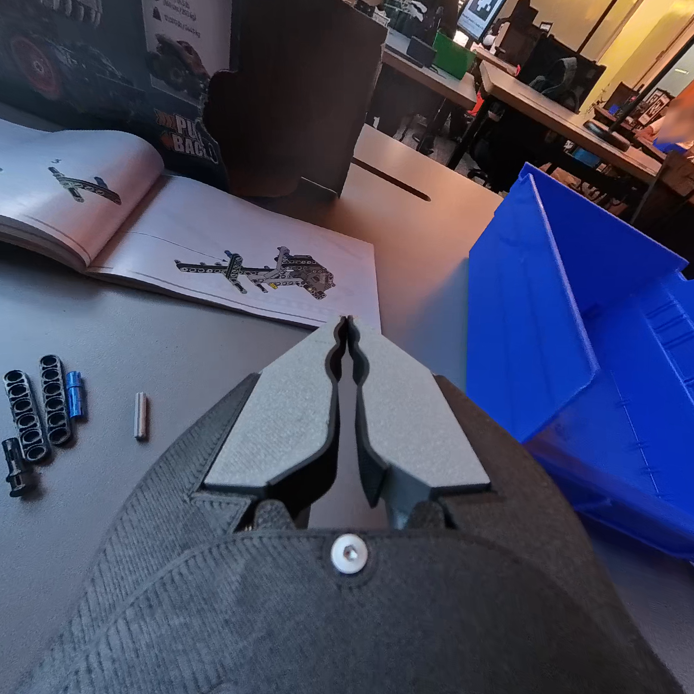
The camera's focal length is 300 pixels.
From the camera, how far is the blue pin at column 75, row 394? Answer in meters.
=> Approx. 0.142 m
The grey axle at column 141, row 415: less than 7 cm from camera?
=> No
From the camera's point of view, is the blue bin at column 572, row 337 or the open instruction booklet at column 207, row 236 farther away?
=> The open instruction booklet
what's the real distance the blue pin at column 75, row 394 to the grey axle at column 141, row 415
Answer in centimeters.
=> Approx. 3.0 cm
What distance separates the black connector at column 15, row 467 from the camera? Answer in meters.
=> Approx. 0.121 m
